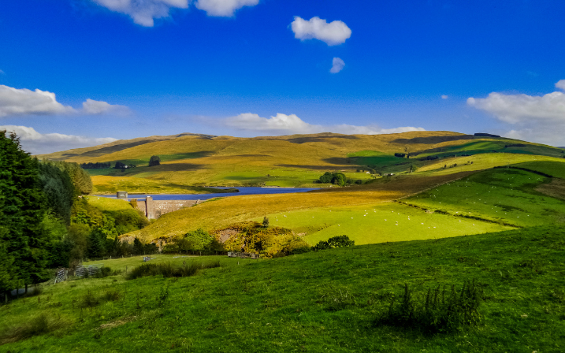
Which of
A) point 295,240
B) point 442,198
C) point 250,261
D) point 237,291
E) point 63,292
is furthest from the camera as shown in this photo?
point 442,198

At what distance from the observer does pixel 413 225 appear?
49.6 metres

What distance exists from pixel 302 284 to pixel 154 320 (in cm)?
897

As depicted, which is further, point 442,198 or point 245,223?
point 442,198

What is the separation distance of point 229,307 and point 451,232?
41.6m

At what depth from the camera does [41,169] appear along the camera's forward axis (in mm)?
65491

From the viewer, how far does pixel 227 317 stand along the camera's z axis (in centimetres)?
1566

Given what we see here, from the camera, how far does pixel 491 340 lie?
371 inches

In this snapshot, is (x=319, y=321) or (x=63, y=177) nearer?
(x=319, y=321)

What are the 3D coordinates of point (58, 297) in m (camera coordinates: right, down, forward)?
(-18.62, 10.17, 25.25)

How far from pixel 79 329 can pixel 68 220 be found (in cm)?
5810

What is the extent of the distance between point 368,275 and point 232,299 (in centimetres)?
870

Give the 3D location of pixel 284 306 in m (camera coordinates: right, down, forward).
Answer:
(0.11, 6.97, 15.67)

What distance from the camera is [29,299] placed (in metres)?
25.9

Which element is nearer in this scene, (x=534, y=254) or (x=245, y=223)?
(x=534, y=254)

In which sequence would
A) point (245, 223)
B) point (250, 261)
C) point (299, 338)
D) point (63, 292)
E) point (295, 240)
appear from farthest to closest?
point (245, 223), point (295, 240), point (250, 261), point (63, 292), point (299, 338)

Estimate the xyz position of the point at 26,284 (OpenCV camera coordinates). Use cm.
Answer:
(-2495, 1067, 2971)

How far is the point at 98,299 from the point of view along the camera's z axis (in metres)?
22.1

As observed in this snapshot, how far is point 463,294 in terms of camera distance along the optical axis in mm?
11251

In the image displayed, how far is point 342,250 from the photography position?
2953cm

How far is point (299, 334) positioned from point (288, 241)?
1382 inches

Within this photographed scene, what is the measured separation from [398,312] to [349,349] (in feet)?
8.79
